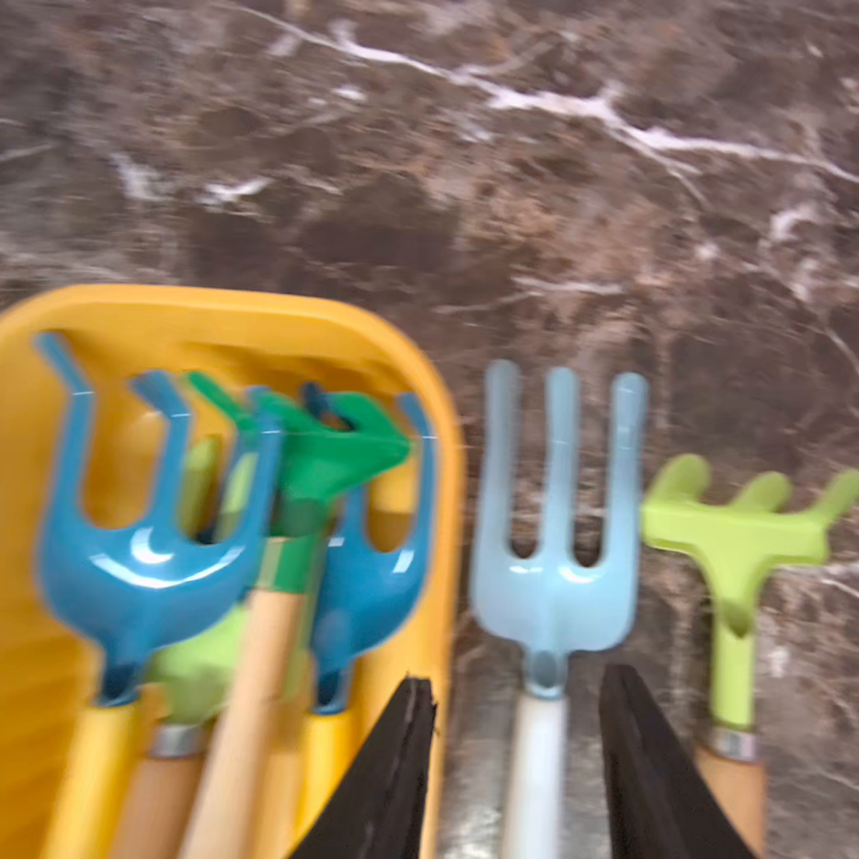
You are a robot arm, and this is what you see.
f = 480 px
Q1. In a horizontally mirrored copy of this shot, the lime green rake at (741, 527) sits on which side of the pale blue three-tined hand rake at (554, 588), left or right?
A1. Left

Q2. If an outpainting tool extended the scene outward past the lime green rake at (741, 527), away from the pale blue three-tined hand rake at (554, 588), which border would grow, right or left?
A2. Right

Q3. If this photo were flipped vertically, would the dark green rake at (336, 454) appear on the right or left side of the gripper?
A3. Left

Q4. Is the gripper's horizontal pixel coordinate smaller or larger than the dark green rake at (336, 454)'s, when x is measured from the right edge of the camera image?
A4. Smaller

